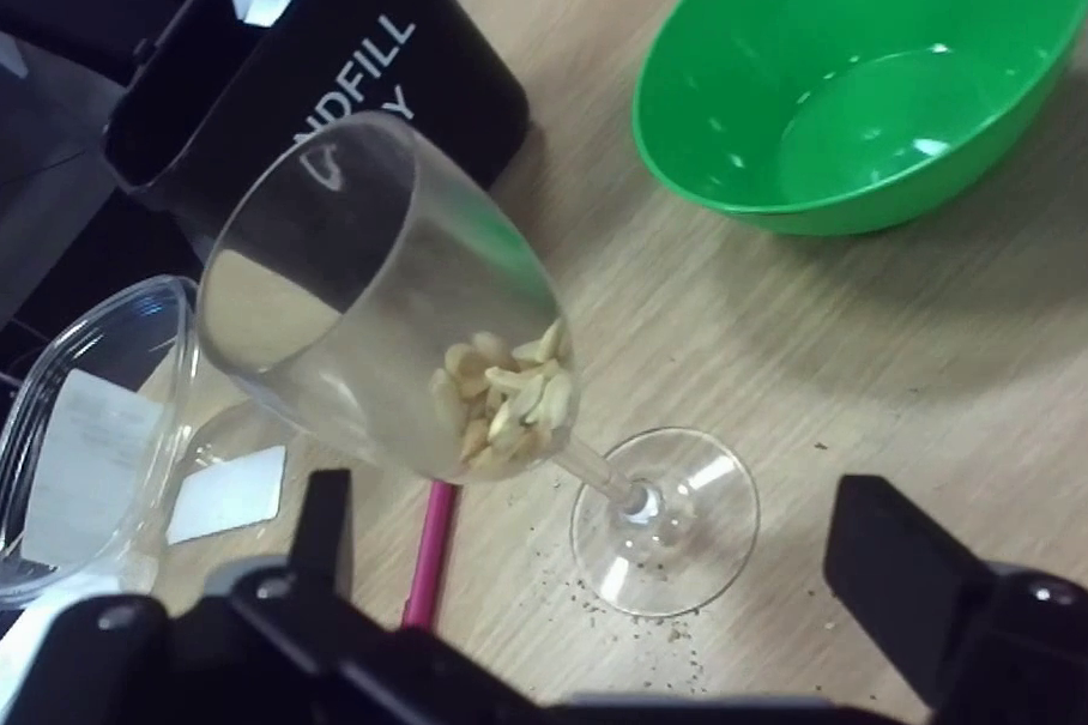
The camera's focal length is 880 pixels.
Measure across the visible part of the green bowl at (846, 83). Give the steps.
Real span ≈ 14.2 cm
Opposite edges: (635, 98), (1045, 98)
Span in the image = 1045 - 635 = 410 px
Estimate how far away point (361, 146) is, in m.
0.231
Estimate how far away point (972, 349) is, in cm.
31.3
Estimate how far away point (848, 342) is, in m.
0.343
